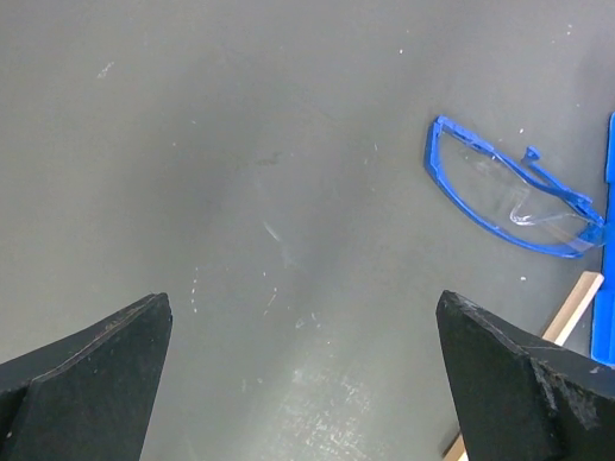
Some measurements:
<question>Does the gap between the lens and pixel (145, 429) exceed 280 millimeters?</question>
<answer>no</answer>
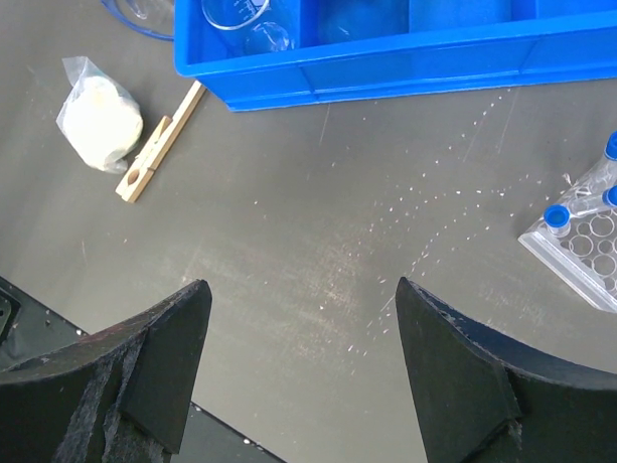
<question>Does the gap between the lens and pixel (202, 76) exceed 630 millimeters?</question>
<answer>no</answer>
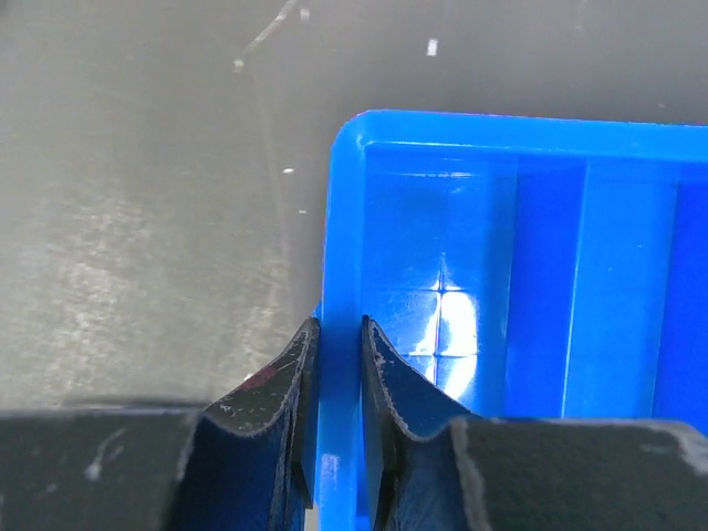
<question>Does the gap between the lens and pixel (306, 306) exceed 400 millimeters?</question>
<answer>no</answer>
